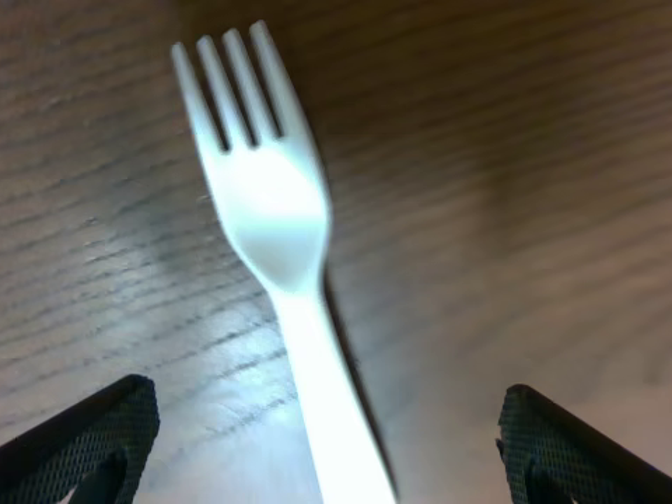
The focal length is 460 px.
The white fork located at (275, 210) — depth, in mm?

109 millimetres

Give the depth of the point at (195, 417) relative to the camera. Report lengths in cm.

13.1 centimetres

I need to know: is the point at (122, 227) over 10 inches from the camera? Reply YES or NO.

NO

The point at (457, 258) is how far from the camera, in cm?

11.9 centimetres

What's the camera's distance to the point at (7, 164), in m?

0.100 metres

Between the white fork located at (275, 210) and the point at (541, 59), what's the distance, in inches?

2.7 inches

